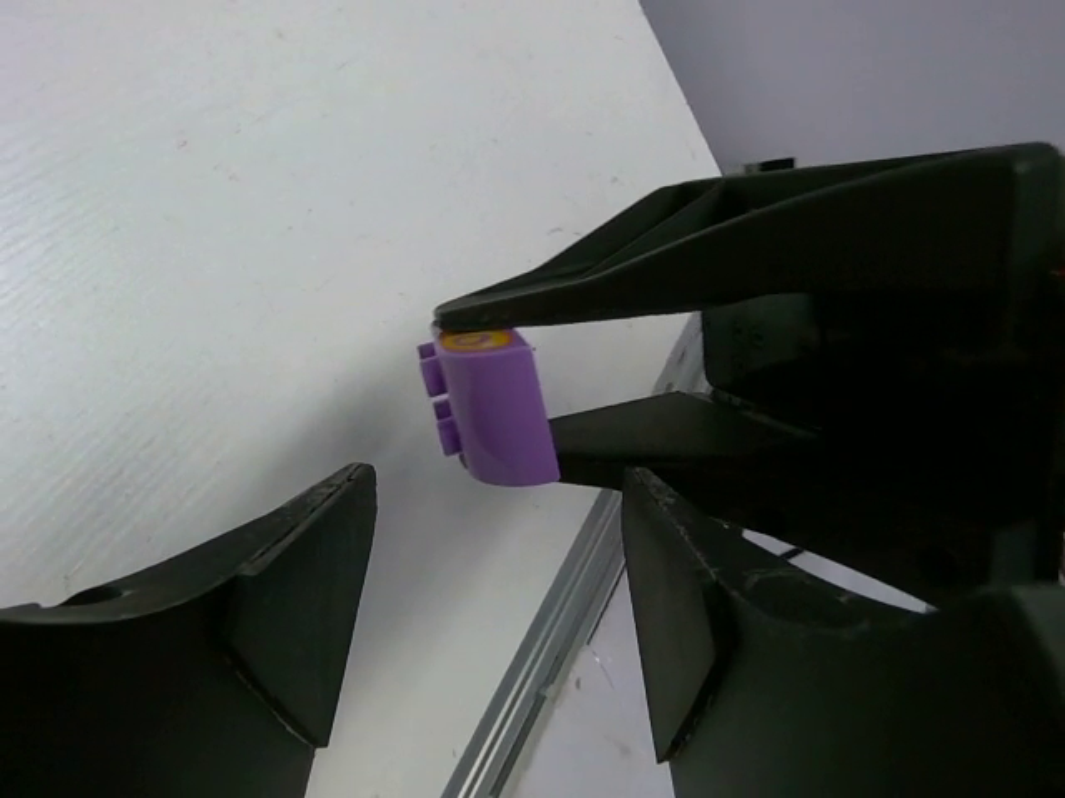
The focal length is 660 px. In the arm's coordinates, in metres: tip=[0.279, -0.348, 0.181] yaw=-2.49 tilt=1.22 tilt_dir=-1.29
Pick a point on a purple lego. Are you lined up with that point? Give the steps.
Purple lego: at (493, 414)
Going straight down, the gripper lands at: (496, 478)
Gap right in the picture ≈ -0.007 m
Gap up in the picture ≈ 0.013 m
Picture right, in the arm's axes = (cos(yaw), sin(yaw)) = (cos(-2.49), sin(-2.49)) = (-0.795, -0.606)
Picture up, in the arm's axes = (-sin(yaw), cos(yaw)) = (0.606, -0.795)
Move = gap right · picture right + gap up · picture up = -0.007 · (-0.795, -0.606) + 0.013 · (0.606, -0.795) = (0.013, -0.006) m
Goal = tip + move = (0.279, -0.348) + (0.013, -0.006) = (0.292, -0.354) m
Length of the move = √(0.013² + (-0.006)²) = 0.014 m
Lined up (within 0.02 m)? 0.014 < 0.02, so yes
